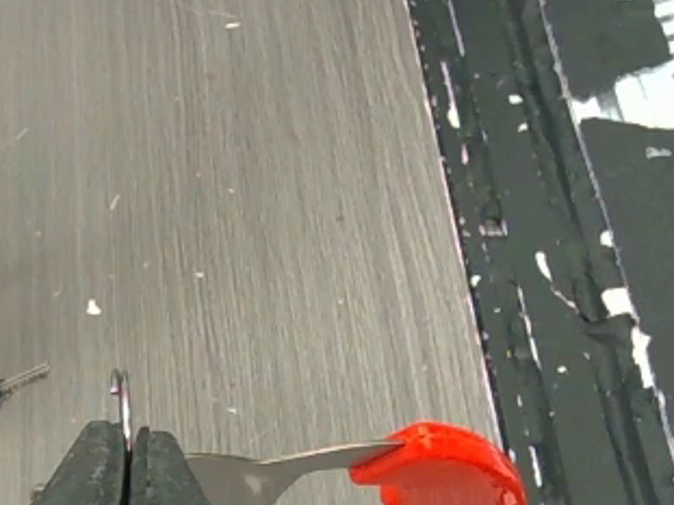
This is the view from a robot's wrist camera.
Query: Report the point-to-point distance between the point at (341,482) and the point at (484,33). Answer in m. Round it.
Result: 0.24
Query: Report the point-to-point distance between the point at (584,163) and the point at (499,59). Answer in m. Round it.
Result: 0.07
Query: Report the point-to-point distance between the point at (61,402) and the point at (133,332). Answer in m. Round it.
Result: 0.05
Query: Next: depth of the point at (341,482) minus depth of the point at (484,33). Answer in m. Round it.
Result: -0.09
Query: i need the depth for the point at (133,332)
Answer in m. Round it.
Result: 0.48
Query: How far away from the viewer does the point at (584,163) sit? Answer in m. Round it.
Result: 0.45
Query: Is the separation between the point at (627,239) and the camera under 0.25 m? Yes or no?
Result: No
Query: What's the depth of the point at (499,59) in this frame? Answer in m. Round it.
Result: 0.49
